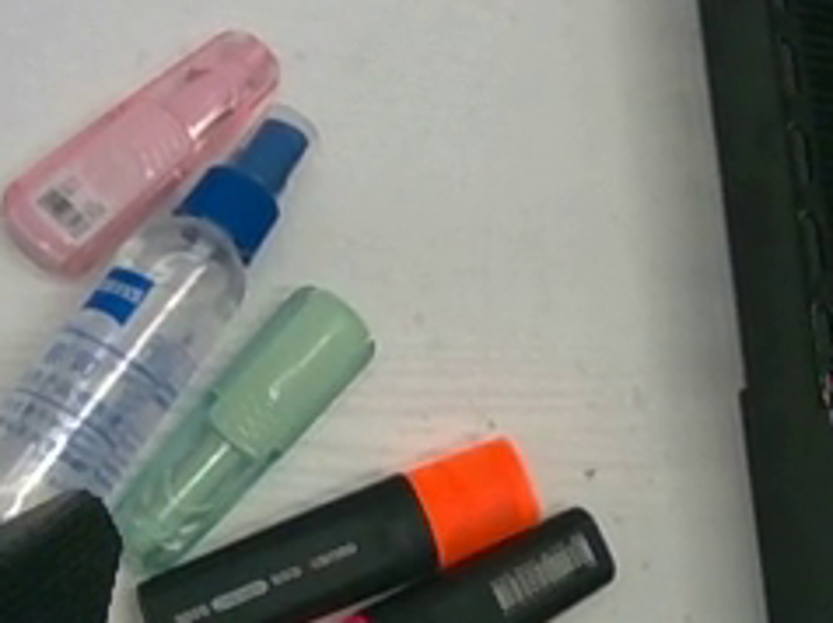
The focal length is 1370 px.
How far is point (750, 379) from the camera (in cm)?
41.7
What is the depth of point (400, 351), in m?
0.378
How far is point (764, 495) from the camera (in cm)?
40.8
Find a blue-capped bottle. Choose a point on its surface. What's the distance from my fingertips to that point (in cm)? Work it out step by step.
Where the fingertips would meet: at (502, 593), depth ≈ 14.8 cm
Blue-capped bottle: at (71, 428), depth ≈ 30.9 cm
Ahead = object depth − fingertip depth = 30.9 − 14.8 = 16.1 cm
Right of the fingertips ≈ -10.7 cm
Down from the fingertips ≈ -1.1 cm
Distance = √(ahead² + right² + down²) = √(16.1² + (-10.7)² + (-1.1)²) = 19.4 cm
